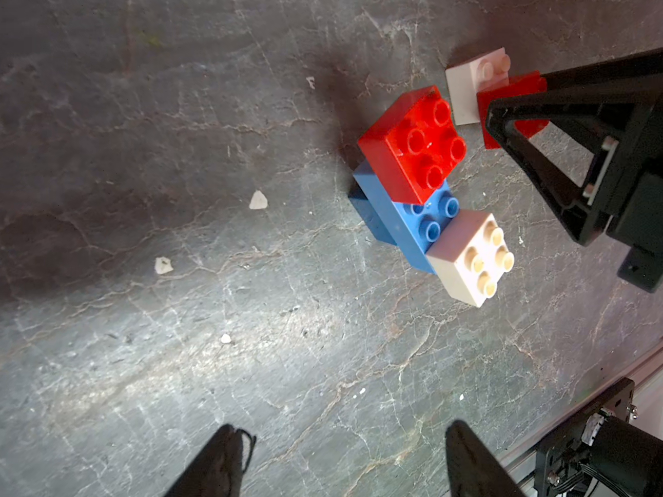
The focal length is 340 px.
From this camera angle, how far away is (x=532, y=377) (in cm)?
32.1

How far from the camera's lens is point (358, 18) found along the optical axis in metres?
0.174

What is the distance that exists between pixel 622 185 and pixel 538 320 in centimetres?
21.2

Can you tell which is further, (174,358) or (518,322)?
(518,322)

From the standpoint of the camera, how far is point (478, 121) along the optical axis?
0.208 meters

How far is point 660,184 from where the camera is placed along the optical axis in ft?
0.388

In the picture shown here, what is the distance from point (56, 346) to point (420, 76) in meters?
0.212

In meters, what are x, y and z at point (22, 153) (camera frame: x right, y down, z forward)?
(-0.105, -0.030, 0.121)

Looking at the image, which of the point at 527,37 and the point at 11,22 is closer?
the point at 11,22

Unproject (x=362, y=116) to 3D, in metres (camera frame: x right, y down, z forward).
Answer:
(0.017, -0.066, 0.184)

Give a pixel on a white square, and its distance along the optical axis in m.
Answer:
(475, 256), 0.154 m

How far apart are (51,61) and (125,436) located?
14.0 cm

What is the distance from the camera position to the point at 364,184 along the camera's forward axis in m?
0.164

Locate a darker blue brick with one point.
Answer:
(366,209)

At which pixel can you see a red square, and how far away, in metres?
(413,144), 0.130 metres

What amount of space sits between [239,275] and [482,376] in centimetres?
22.0

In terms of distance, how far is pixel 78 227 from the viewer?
13.3 cm

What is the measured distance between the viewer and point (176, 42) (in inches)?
5.41

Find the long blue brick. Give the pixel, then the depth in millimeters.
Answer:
(426, 216), 167 millimeters

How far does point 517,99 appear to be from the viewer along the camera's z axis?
17.2 cm

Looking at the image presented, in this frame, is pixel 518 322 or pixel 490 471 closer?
pixel 490 471
